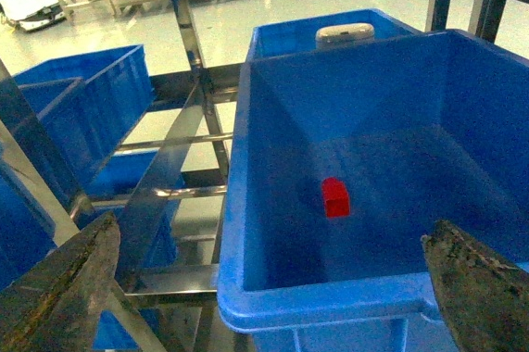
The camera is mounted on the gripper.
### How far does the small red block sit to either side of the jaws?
11.7 centimetres to the right

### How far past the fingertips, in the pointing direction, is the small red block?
32.0 centimetres

